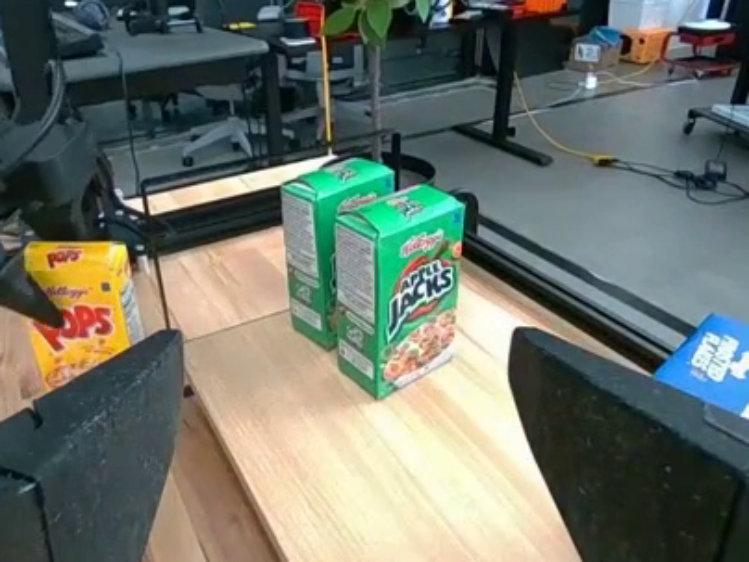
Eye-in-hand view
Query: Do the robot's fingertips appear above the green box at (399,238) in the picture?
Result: no
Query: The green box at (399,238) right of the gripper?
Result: yes
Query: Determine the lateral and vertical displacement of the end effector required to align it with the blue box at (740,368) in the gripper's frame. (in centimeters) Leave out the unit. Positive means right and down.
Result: (15.4, 6.6)
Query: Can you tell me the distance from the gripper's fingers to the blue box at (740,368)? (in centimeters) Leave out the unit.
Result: 19.6
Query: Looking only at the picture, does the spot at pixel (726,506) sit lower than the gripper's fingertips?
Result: yes
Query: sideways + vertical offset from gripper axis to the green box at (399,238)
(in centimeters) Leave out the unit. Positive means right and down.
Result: (4.5, 6.2)
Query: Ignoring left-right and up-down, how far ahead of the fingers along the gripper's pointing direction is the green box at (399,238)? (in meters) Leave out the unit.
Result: 0.237
